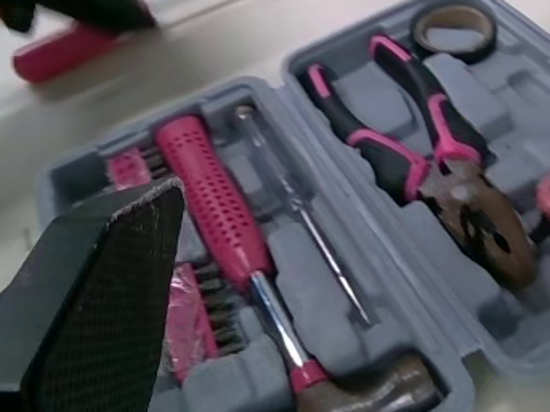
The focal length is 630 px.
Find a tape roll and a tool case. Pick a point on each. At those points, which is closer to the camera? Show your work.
Tape roll: pixel (457, 16), depth ≈ 33.7 cm
Tool case: pixel (545, 98), depth ≈ 28.9 cm
Compare the depths: 28.9 < 33.7
Answer: tool case
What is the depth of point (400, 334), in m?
0.22
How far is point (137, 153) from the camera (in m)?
0.30
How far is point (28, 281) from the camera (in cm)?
6.5
